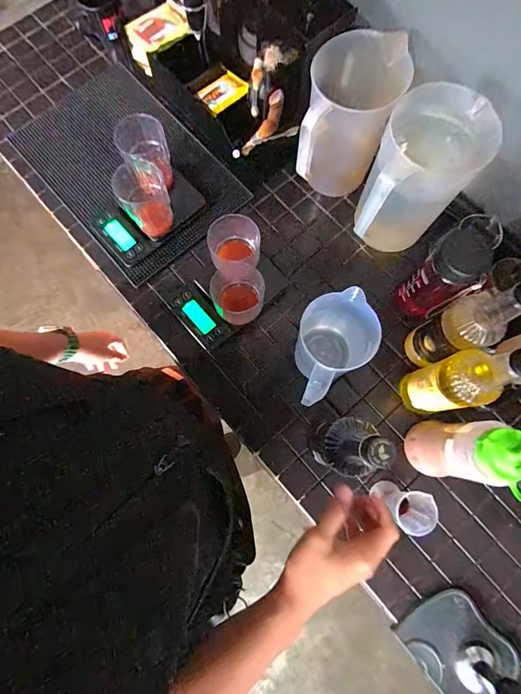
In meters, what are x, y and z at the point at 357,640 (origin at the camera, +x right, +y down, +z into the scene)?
(0.354, 1.066, 1.337)

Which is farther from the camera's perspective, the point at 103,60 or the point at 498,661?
the point at 103,60

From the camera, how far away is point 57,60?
2.769ft

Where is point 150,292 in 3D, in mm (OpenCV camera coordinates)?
(-204, -102, 681)

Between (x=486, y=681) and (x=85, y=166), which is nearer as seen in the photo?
(x=486, y=681)

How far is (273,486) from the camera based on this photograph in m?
1.429

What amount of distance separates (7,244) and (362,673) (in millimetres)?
2296

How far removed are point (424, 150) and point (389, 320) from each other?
27.8 centimetres

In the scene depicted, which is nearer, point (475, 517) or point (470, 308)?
point (470, 308)

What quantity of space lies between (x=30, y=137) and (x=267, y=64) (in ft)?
1.819

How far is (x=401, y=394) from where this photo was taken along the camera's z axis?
64.2 centimetres

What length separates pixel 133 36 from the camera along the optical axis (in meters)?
0.722

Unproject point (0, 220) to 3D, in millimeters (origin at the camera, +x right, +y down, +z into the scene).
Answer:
(-1260, -617, 1785)

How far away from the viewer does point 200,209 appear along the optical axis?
693 millimetres

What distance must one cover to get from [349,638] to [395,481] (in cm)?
112.9

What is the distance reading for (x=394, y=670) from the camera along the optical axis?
1290 millimetres

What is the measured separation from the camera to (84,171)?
29.52 inches

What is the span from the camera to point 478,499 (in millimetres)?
615

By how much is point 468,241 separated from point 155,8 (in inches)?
30.07

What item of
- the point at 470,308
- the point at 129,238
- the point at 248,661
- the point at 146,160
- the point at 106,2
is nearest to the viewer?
the point at 248,661

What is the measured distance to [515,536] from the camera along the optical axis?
1.924 ft

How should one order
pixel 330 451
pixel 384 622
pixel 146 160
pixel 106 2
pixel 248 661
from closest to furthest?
pixel 248 661 < pixel 330 451 < pixel 146 160 < pixel 106 2 < pixel 384 622

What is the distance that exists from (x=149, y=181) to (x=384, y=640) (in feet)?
5.324
